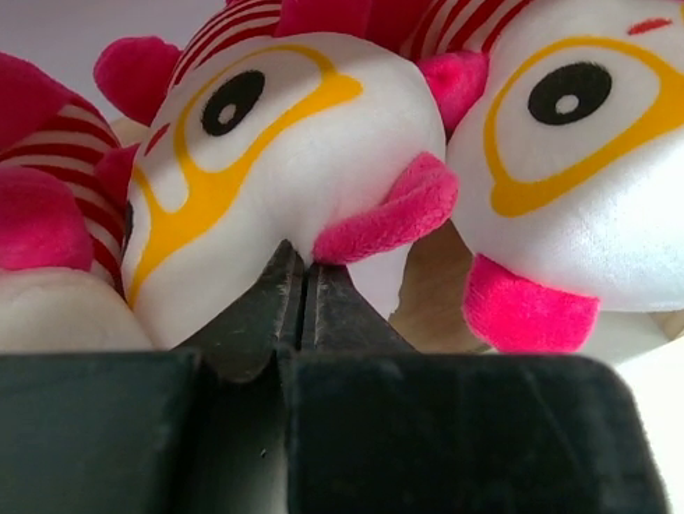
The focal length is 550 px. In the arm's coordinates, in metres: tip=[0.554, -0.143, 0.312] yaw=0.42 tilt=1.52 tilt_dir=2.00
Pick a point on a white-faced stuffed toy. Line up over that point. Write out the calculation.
White-faced stuffed toy: at (296, 131)
Spot straight below the gripper: (312, 251)
Gap right in the image ~ 0.003 m
Gap up in the image ~ 0.018 m
Image right, in the arm's axes = (cos(yaw), sin(yaw)) = (cos(0.42), sin(0.42)) = (0.913, 0.408)
Image up, in the arm's axes = (-sin(yaw), cos(yaw)) = (-0.408, 0.913)
Move = gap right * image right + gap up * image up = 0.003 * (0.913, 0.408) + 0.018 * (-0.408, 0.913) = (-0.005, 0.018) m
Goal = tip + move = (0.554, -0.143) + (-0.005, 0.018) = (0.549, -0.125) m
Distance to move = sqrt((-0.005)**2 + 0.018**2) = 0.019 m
Lined up before moving (within 0.02 m)? 0.019 < 0.02, so yes
